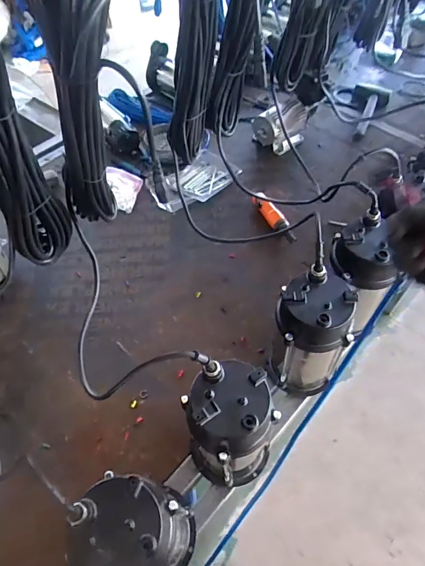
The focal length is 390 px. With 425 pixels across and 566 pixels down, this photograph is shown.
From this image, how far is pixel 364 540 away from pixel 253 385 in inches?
44.50

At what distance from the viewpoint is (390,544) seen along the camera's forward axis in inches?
50.67

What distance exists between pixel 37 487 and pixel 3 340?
321 mm

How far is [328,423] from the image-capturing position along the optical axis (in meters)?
1.501

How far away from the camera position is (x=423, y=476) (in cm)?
140.1

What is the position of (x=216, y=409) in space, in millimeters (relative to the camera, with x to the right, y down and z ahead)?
(5, 166, 515)

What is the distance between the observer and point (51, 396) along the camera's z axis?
0.788 m

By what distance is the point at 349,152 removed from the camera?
1.186 m

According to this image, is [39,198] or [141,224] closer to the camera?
[39,198]

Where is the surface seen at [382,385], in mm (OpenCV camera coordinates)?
(678, 407, 1564)

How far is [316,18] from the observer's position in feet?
2.306

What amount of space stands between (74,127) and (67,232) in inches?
6.50

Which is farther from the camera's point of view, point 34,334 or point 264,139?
point 264,139

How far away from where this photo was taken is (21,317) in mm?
885

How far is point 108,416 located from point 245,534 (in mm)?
822

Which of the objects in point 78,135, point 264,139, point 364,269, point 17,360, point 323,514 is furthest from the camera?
point 323,514

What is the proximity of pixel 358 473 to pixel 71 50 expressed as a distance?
60.87 inches

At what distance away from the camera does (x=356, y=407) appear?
5.045 ft

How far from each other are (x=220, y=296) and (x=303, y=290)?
306 millimetres

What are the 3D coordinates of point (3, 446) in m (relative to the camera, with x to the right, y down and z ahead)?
(-0.386, 0.301, 0.723)

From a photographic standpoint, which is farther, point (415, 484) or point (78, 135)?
point (415, 484)

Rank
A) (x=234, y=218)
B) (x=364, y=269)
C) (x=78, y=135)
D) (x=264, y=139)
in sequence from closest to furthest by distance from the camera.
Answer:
(x=78, y=135), (x=364, y=269), (x=234, y=218), (x=264, y=139)

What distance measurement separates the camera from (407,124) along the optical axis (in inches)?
51.78
